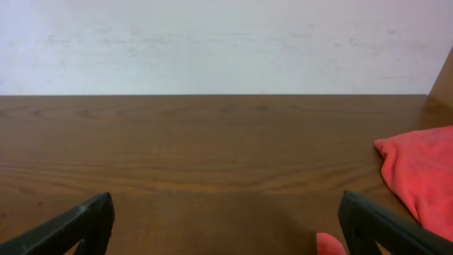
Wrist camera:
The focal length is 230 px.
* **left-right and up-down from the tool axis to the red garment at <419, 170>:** 29.3 centimeters right / 13.2 centimeters down
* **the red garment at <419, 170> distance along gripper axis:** 21.6 centimeters
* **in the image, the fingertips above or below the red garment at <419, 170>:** below
